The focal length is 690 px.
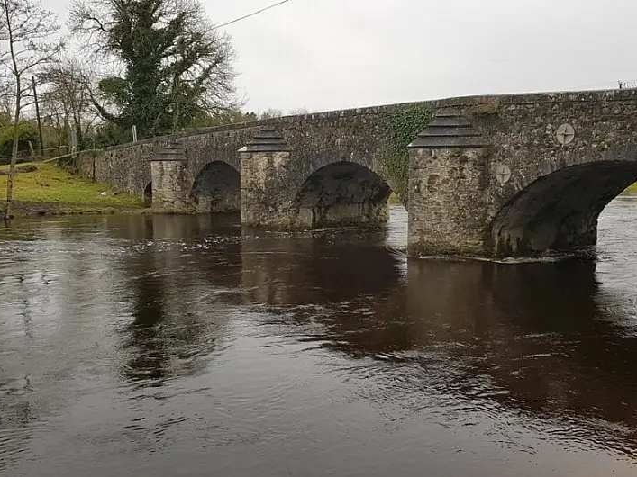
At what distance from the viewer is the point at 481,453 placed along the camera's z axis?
5649mm

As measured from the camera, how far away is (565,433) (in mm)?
5993

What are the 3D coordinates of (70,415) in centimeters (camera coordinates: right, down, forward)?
(-232, 166, 638)

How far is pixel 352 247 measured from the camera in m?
18.1

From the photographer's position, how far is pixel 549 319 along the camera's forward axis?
10.2 metres

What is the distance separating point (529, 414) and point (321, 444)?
2.04 metres

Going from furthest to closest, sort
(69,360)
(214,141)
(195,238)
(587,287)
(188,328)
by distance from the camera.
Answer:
(214,141) → (195,238) → (587,287) → (188,328) → (69,360)

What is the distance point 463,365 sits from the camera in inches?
310

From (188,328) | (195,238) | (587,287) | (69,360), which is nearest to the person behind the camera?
(69,360)

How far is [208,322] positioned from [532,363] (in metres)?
4.50

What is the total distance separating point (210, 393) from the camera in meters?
6.94

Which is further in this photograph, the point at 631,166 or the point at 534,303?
the point at 631,166

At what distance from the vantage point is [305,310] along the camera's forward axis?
10779 mm

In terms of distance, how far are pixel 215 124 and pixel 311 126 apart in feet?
69.5

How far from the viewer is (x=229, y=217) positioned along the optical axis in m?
29.0

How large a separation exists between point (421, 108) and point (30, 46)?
669 inches

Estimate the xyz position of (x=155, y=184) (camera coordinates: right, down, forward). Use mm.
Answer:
(-7217, -2412, 30254)

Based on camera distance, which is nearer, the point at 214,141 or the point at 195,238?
the point at 195,238

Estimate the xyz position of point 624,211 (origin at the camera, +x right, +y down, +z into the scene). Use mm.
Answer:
(12283, -1102, 27795)

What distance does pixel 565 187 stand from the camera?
15.1 m

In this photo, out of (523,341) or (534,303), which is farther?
(534,303)

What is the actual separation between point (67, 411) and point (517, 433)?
13.6 feet

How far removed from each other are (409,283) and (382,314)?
8.30 ft
